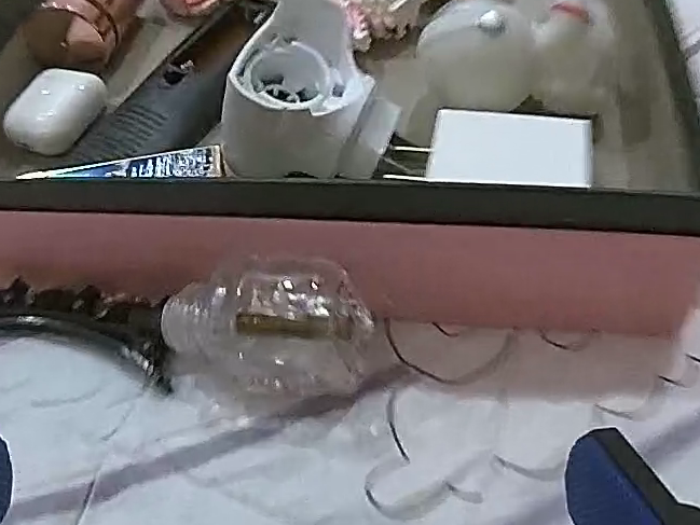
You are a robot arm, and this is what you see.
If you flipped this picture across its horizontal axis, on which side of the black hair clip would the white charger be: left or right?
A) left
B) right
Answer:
B
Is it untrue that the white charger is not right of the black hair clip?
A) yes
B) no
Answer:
A
